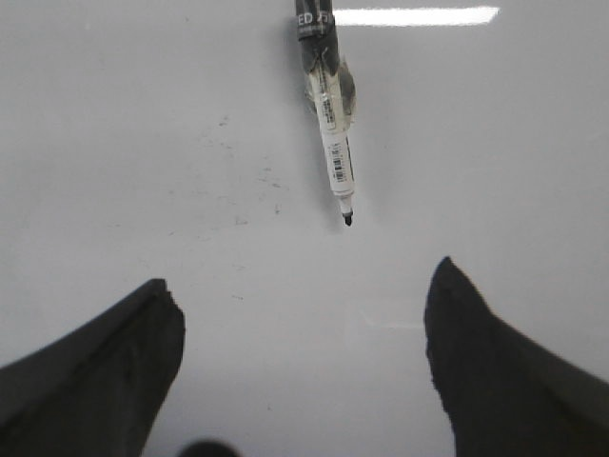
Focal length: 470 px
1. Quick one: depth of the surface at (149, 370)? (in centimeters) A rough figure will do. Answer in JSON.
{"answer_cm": 10}
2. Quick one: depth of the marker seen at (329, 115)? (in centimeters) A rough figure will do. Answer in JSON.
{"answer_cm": 24}
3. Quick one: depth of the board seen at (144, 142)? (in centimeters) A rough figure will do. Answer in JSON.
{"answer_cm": 29}
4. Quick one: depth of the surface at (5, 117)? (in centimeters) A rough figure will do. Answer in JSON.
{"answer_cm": 28}
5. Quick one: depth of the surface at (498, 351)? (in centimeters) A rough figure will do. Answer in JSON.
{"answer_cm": 8}
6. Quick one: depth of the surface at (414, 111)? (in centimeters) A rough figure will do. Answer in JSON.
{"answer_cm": 29}
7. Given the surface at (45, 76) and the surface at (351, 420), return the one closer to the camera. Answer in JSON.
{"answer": "surface at (45, 76)"}
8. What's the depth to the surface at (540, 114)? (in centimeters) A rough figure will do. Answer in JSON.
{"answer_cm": 29}
